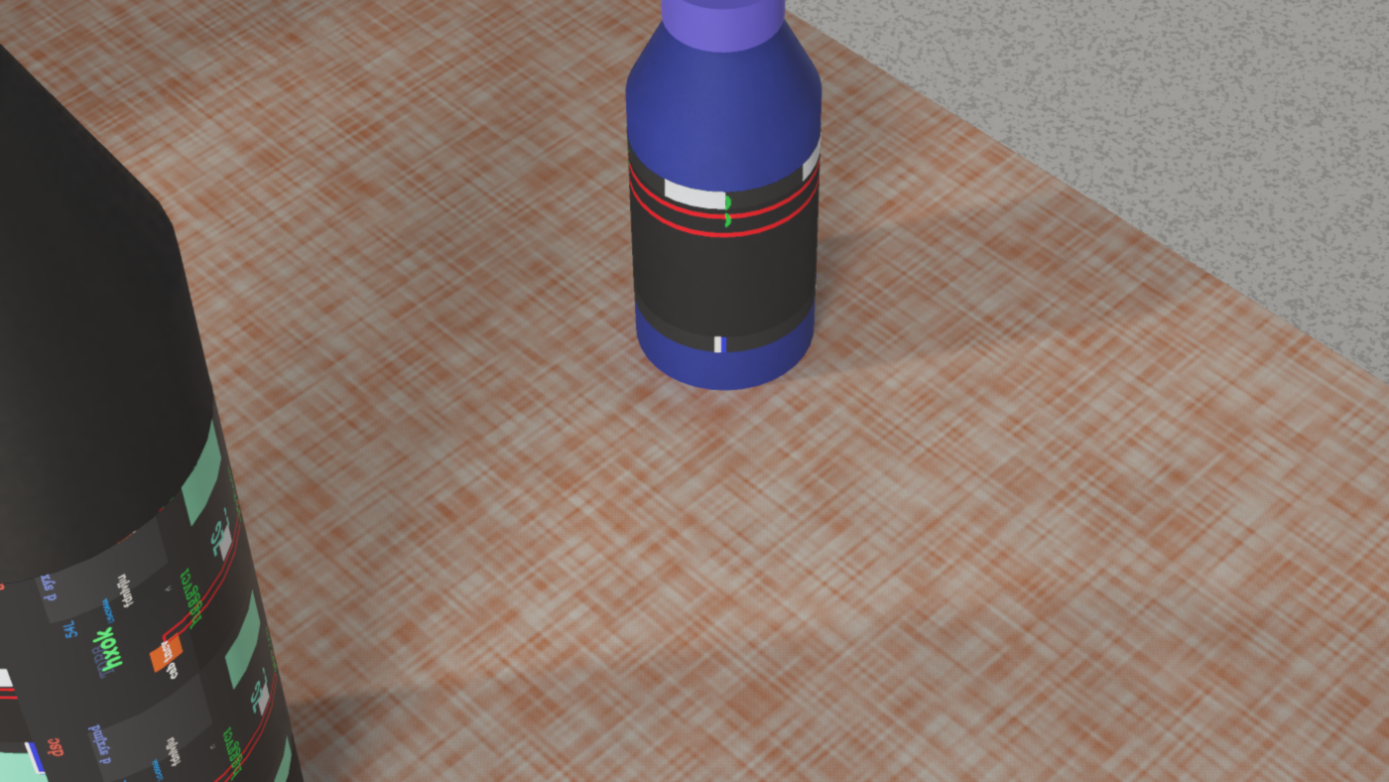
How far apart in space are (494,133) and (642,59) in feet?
0.43

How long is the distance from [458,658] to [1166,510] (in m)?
0.18

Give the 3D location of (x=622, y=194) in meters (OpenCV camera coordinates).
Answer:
(-0.021, -0.057, 0.716)

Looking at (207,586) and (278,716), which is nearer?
(207,586)

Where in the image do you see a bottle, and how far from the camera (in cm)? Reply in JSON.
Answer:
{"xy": [724, 193], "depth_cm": 61.0}

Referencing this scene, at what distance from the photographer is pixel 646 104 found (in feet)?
1.99

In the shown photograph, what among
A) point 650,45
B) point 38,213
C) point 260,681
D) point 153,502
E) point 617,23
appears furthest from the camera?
point 617,23

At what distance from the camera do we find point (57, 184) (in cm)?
40.4

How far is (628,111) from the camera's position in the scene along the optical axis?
61.5 cm

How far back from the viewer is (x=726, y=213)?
61.5 centimetres

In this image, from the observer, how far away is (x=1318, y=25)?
2.14 m

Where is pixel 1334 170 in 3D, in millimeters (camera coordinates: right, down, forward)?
(522, -180, 2012)

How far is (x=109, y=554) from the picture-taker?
0.44 metres

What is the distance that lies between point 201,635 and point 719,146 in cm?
19.4

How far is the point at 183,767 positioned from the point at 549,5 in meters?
0.35

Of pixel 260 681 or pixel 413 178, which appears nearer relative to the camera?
pixel 260 681

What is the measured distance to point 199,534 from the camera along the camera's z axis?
459mm

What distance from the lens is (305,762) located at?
58.5 centimetres
